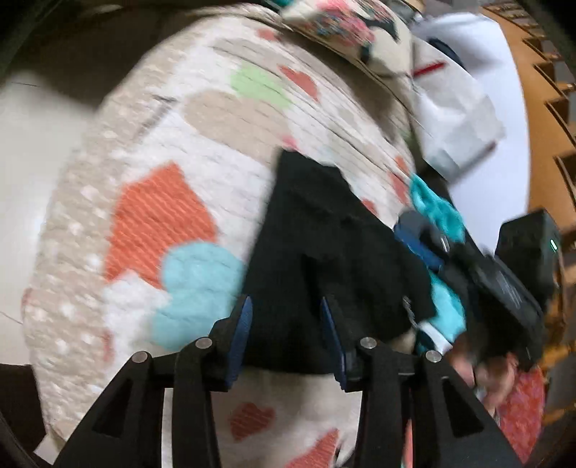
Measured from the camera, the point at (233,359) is 0.074m away.
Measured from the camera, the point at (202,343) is 0.072m away.
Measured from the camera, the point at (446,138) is 0.470m away.
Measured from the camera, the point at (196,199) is 0.160m away.
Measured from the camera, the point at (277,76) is 0.266m away.
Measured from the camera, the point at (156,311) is 0.124m away.
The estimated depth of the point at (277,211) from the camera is 0.205m.
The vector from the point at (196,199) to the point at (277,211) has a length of 0.076m.
